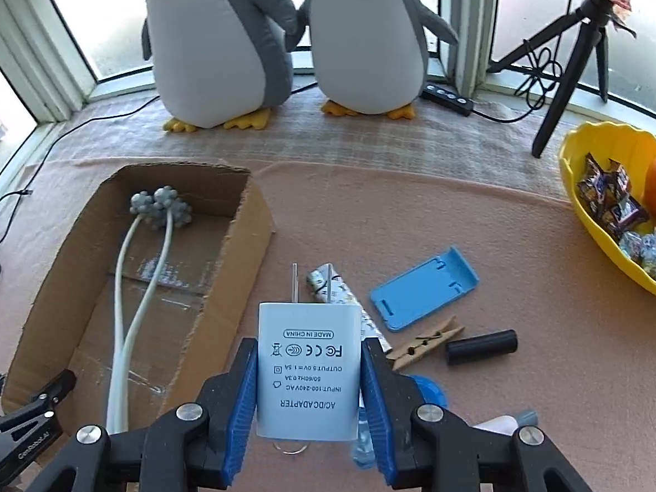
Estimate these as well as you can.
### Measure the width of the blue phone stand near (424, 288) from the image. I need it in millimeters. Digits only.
36

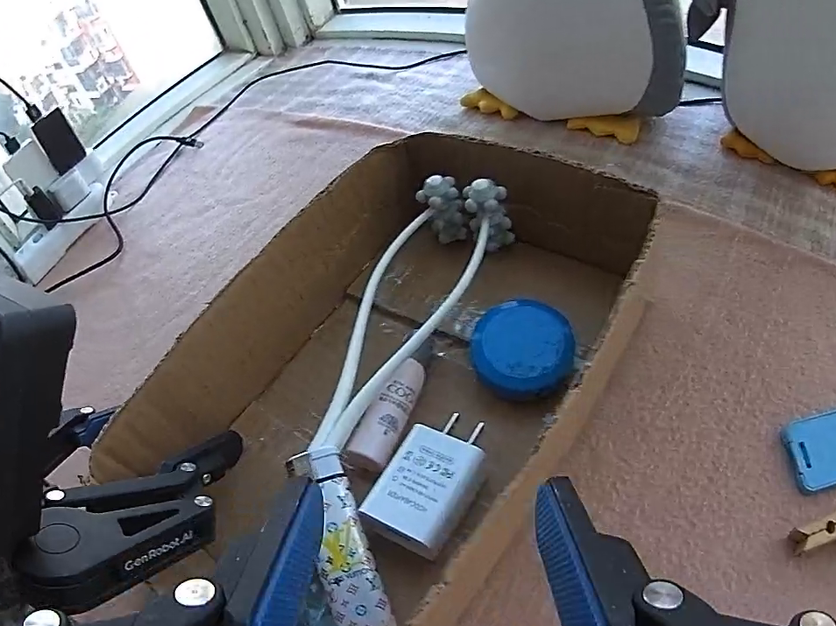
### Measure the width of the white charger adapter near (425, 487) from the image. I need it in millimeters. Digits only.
37

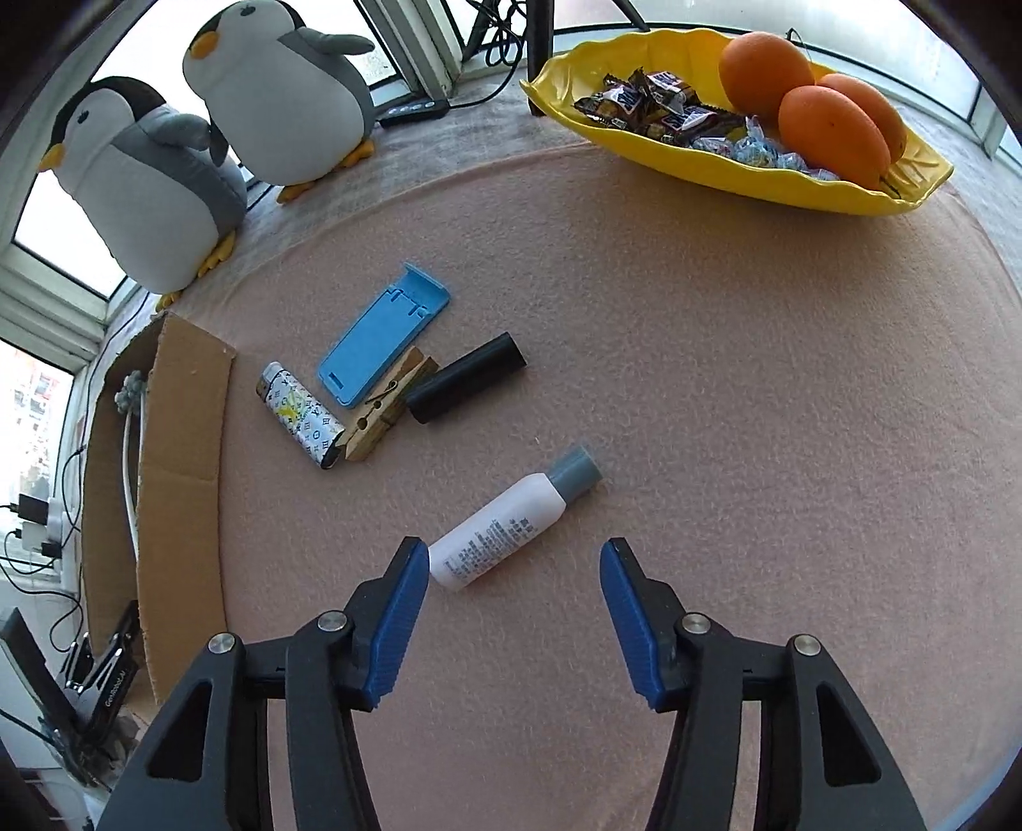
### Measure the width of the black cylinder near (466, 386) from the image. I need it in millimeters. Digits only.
17

